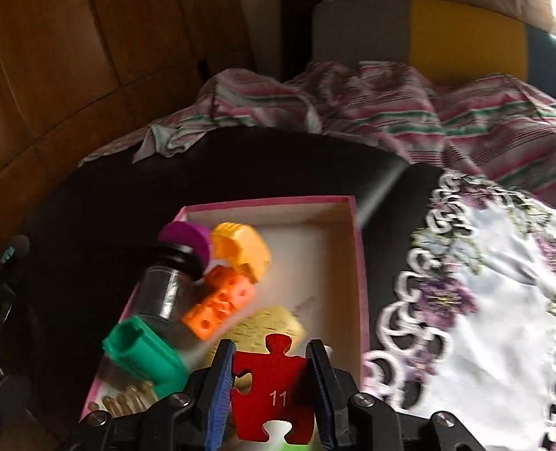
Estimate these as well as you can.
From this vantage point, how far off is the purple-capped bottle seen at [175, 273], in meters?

0.21 m

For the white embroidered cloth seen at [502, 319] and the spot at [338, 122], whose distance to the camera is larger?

the spot at [338, 122]

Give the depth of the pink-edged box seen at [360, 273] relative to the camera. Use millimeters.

197 mm

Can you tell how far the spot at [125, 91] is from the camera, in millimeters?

872 mm

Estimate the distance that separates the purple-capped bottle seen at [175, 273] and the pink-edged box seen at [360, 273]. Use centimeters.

15 cm

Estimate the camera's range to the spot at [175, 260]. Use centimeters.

22 cm

